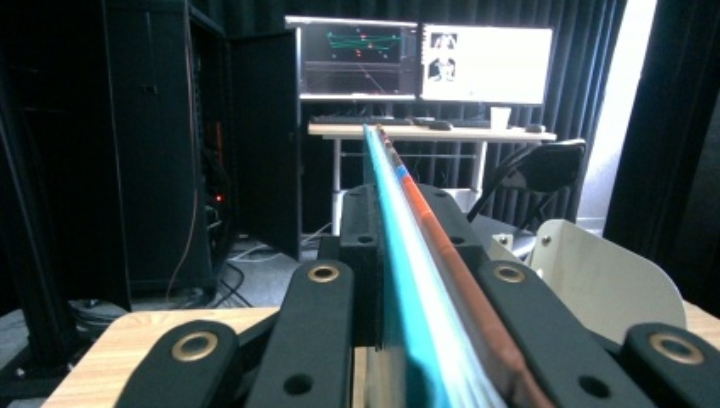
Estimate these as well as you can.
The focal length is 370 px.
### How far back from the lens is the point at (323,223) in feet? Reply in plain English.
About 6.9 feet.

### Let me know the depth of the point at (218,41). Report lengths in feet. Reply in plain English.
Its depth is about 5.8 feet.

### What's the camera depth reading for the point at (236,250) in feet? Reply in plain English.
6.7 feet or so.

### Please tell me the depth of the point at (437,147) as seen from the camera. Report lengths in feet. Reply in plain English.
The depth is 7.2 feet.

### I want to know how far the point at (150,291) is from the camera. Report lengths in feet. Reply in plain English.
The point at (150,291) sits about 4.8 feet away.

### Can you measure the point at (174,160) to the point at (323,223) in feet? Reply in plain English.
Around 3.1 feet, point to point.

